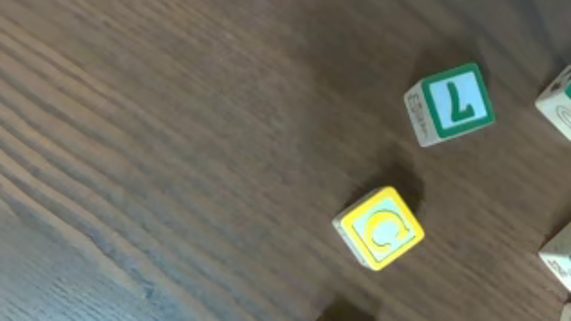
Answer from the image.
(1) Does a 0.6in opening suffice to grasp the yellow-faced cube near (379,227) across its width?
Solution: No
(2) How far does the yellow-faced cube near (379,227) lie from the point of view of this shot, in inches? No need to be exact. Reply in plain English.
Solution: Close to 11in.
